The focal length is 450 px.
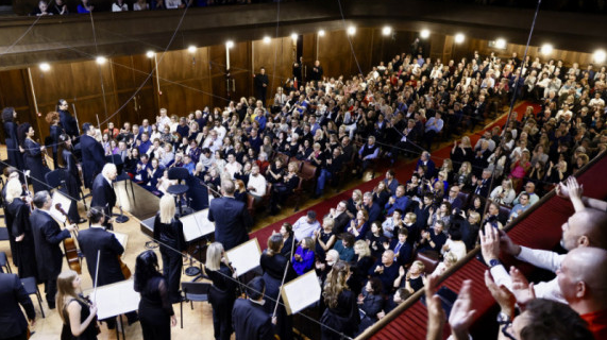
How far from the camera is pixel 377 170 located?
36.6ft

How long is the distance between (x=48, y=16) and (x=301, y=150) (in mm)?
6168

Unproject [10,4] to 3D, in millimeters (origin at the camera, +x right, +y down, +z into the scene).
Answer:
(-7525, -4238, 11513)

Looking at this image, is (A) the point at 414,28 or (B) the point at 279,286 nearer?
(B) the point at 279,286

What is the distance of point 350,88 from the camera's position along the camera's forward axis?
14.1 meters

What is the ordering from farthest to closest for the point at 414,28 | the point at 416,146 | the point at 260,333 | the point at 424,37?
the point at 424,37 > the point at 414,28 > the point at 416,146 > the point at 260,333

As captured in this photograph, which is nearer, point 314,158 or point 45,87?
point 314,158

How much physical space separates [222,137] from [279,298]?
20.6 feet

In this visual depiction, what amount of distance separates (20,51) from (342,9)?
10.3 m

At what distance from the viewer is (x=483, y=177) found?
26.6 feet

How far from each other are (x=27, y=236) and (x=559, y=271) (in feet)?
19.1

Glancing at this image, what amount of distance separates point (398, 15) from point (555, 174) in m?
9.19

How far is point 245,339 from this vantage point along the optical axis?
13.3ft

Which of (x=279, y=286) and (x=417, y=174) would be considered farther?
(x=417, y=174)

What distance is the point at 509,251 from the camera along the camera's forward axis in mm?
2500

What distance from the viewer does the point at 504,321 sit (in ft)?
6.78

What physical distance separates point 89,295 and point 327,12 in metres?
13.4

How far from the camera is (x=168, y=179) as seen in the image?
8.47m

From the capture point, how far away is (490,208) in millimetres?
6478

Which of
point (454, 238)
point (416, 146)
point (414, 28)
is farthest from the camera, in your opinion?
point (414, 28)

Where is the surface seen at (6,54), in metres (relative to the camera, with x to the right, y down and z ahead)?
(-6.02, -2.34, 9.10)

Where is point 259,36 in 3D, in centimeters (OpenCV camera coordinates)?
(-133, -407, 1384)

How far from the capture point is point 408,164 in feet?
37.3
